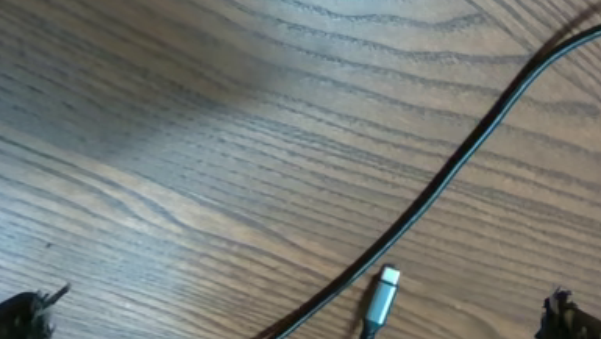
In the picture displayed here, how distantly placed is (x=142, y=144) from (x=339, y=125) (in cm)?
7.7

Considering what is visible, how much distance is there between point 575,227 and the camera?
27.0 cm

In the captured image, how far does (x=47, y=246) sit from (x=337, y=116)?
12.5 centimetres

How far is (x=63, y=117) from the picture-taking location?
0.177 m

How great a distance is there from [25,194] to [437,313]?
207 mm

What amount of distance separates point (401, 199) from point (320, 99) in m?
0.065

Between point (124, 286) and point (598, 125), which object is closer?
point (124, 286)

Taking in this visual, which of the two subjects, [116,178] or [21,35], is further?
[116,178]

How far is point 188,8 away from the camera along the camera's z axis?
0.169 metres

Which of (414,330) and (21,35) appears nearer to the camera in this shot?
(21,35)

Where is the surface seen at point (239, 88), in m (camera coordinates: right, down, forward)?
(-0.023, -0.030, 0.188)

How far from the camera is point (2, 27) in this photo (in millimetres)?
158

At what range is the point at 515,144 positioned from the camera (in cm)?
23.3

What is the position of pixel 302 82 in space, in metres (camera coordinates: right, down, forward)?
(0.001, -0.033, 0.192)

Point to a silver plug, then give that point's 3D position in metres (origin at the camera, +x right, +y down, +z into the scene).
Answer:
(383, 299), at (0.041, 0.064, 0.253)

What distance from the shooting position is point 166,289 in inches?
8.78

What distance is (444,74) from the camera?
206 millimetres

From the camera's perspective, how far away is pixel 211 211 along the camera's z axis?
8.27 inches
